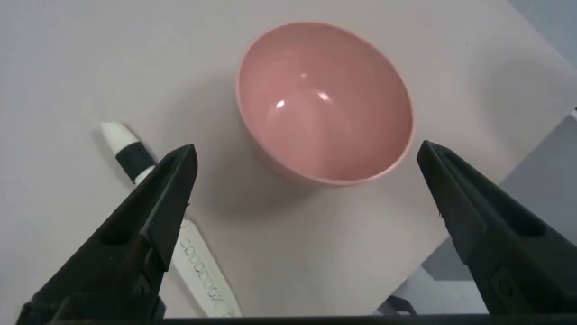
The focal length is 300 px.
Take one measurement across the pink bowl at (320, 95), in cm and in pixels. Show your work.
True size ≈ 15.3 cm
Edge pixels: (285, 25), (363, 181)
Size in the image = √((363 - 285)² + (181 - 25)²) = 174 px
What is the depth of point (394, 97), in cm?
27.2
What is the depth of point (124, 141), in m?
0.245
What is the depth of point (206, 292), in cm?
22.3
